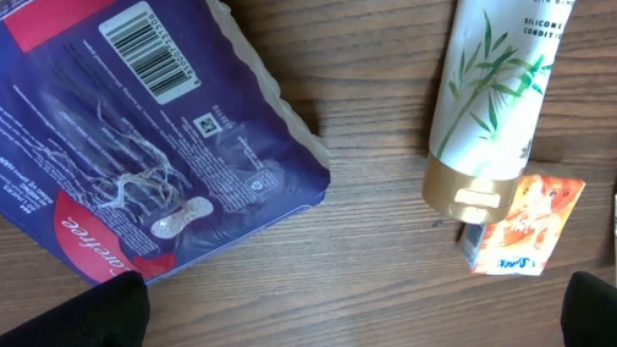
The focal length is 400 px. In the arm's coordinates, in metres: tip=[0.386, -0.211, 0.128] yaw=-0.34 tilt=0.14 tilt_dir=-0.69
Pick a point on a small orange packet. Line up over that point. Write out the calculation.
Small orange packet: at (507, 246)
Where the gripper would land: (313, 96)
Gap right in the image: about 0.116 m
Gap up in the image: about -0.092 m
Image right, in the arm's axes = (cos(yaw), sin(yaw)) = (cos(-0.34), sin(-0.34)) = (0.943, -0.333)
Image up, in the arm's axes = (-sin(yaw), cos(yaw)) = (0.333, 0.943)
Move = gap right * image right + gap up * image up = 0.116 * (0.943, -0.333) + (-0.092) * (0.333, 0.943) = (0.079, -0.125) m
Goal = tip + move = (0.386, -0.211) + (0.079, -0.125) = (0.465, -0.336) m
Distance to move = sqrt(0.079^2 + (-0.125)^2) = 0.148 m
Already lined up (within 0.02 m)? 0.148 >= 0.02, so no
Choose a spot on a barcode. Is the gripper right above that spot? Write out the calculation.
Barcode: at (135, 32)
Where the gripper would land: (313, 96)
Gap right in the image: about -0.061 m
Gap up in the image: about 0.046 m
Image right, in the arm's axes = (cos(yaw), sin(yaw)) = (cos(-0.34), sin(-0.34)) = (0.943, -0.333)
Image up, in the arm's axes = (-sin(yaw), cos(yaw)) = (0.333, 0.943)
Move = gap right * image right + gap up * image up = -0.061 * (0.943, -0.333) + 0.046 * (0.333, 0.943) = (-0.042, 0.064) m
Goal = tip + move = (0.386, -0.211) + (-0.042, 0.064) = (0.344, -0.147) m
Distance to move = sqrt((-0.042)^2 + 0.064^2) = 0.077 m
Lined up (within 0.02 m)? 0.077 >= 0.02, so no
